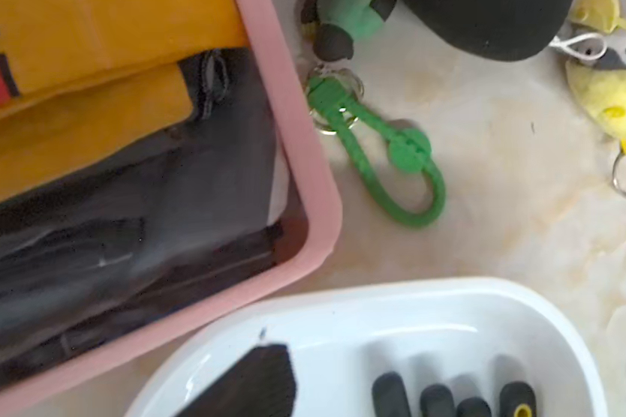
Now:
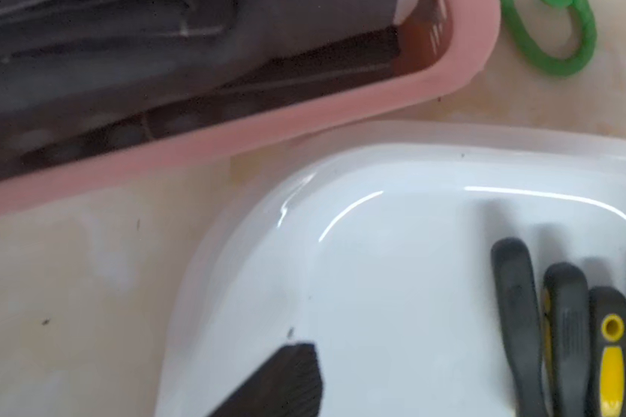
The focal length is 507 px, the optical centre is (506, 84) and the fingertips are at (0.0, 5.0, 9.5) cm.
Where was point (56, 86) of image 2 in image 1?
out of view
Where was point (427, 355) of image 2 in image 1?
out of view
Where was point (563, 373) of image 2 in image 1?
out of view
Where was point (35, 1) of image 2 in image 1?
out of view
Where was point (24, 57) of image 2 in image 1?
out of view
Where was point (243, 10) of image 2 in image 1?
[148, 239]
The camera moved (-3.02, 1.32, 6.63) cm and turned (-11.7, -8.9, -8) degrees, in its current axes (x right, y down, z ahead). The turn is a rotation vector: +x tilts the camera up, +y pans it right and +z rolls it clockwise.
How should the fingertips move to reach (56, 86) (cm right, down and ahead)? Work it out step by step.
Same point in image 1: out of view, so can't triangulate
Depth by eye ≈ 11.7 cm
Right of the camera = (x - centre x) × depth / focal length = (56 - 506) × 11.7 / 507 = -10.4 cm
Down from the camera = (y - centre y) × depth / focal length = (86 - 84) × 11.7 / 507 = 0.0 cm
From the fingertips = (right, down, depth) - fingertips = (-10.4, 0.0, 11.7) - (0.0, 5.0, 9.5) = (-10.4, -5.0, 2.2) cm
Would the fingertips close on that exact spot? no
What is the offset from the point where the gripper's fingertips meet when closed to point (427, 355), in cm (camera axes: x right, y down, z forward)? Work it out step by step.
Same point in image 1: out of view, so can't triangulate
Depth by eye ≈ 18.3 cm
Right of the camera ≈ -2.9 cm
Down from the camera ≈ 9.2 cm
From the fingertips = (right, down, depth) - fingertips = (-2.9, 9.2, 18.3) - (0.0, 5.0, 9.5) = (-2.9, 4.2, 8.8) cm
Would the fingertips close on that exact spot? no
